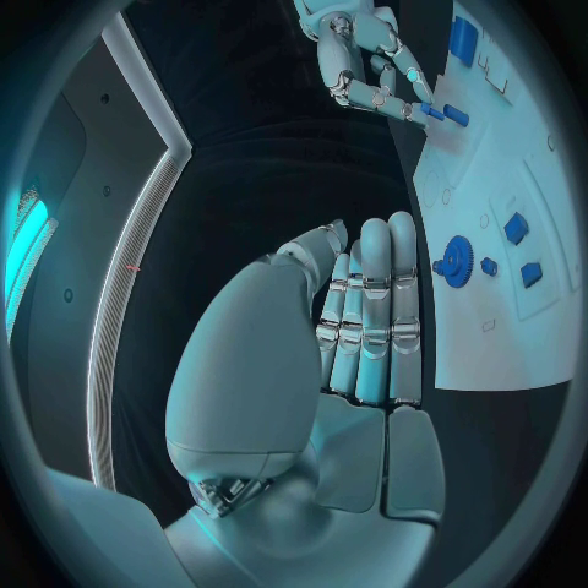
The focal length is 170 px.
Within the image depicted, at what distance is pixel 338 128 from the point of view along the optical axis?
31.08 inches

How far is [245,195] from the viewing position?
2.639 feet

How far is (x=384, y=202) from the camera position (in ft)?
2.009

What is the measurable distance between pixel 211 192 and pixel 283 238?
64.1cm

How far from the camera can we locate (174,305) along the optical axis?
2.524ft

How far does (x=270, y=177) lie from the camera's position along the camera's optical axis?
794 mm

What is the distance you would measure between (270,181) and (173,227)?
0.764 m

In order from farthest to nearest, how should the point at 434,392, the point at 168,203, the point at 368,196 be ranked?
the point at 168,203, the point at 368,196, the point at 434,392

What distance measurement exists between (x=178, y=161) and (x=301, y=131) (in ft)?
4.053

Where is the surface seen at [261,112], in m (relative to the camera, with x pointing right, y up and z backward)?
(-0.259, 1.091, -0.939)

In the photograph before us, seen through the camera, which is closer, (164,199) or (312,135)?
(312,135)

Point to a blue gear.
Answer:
(456,261)

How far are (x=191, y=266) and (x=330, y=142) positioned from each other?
94.1 cm

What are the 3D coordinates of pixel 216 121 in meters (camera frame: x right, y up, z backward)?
(-0.711, 1.223, -1.063)

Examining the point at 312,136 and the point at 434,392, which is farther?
the point at 312,136

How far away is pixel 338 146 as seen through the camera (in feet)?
2.447

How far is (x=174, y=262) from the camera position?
0.848 m

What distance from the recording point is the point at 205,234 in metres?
0.820
